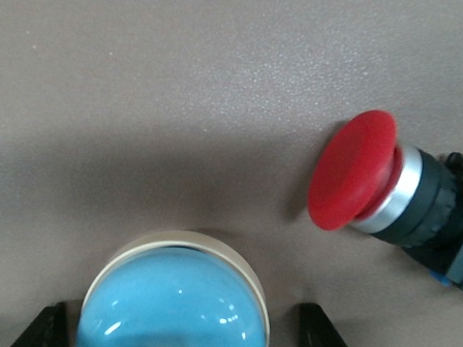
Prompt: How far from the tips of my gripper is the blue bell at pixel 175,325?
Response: about 5.8 cm

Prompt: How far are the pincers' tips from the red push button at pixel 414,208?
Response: about 10.0 cm

